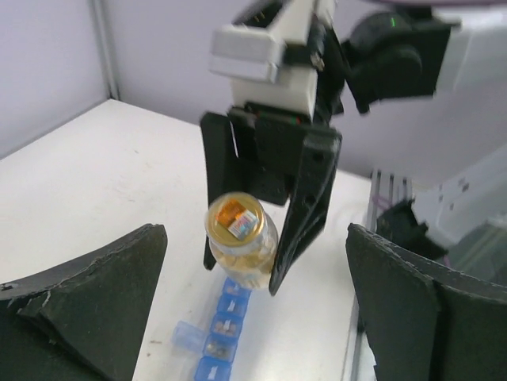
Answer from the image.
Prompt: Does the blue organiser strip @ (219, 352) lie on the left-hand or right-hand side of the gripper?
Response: left

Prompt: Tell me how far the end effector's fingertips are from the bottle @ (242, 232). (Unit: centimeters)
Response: about 4.8 cm

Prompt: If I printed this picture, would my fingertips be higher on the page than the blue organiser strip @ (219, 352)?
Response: yes

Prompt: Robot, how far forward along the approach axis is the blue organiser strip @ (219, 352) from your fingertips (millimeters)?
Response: about 8 mm

